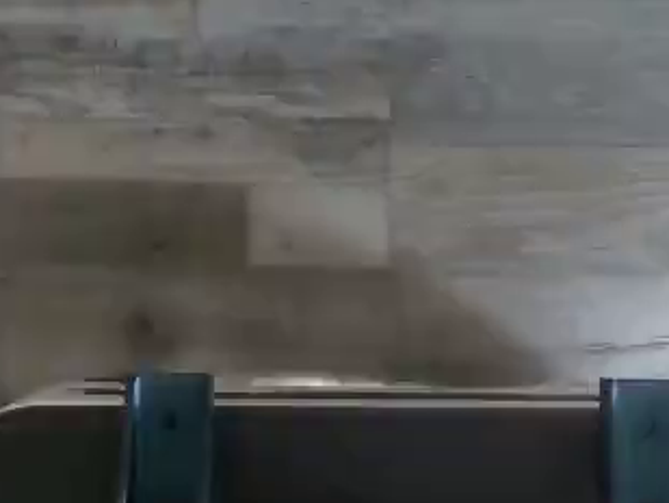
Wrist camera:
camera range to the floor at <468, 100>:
993mm
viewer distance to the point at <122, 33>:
995mm
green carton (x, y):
not in the image
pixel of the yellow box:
yellow box not visible
